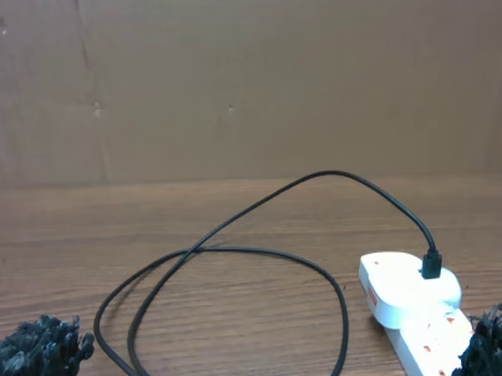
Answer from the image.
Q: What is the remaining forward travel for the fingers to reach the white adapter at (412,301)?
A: Around 17.4 centimetres forward.
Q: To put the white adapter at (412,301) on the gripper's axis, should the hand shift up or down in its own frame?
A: You'd move down.
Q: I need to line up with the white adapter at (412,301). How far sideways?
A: Probably 10.3 centimetres right.
